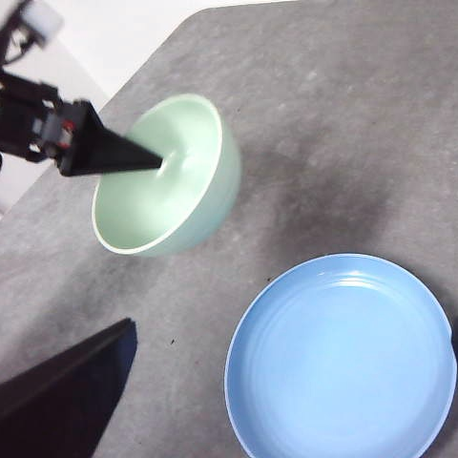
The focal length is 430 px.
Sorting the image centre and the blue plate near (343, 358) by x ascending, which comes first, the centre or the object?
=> the centre
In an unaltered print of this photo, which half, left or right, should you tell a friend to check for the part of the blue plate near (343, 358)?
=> right
